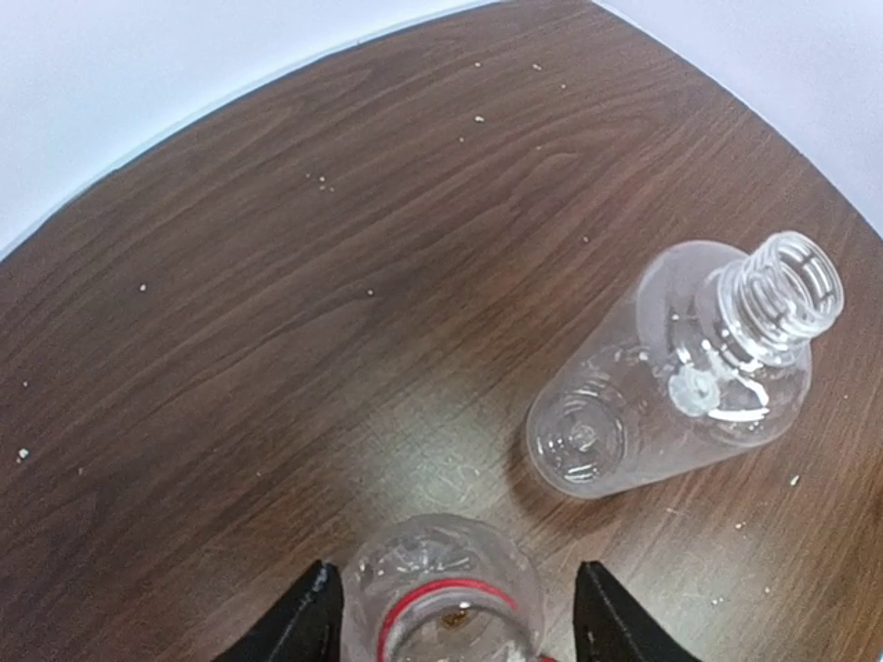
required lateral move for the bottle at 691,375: right
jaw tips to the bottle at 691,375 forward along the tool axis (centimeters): 4
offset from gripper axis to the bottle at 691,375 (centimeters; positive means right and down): 6, -3
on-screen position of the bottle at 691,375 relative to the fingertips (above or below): above
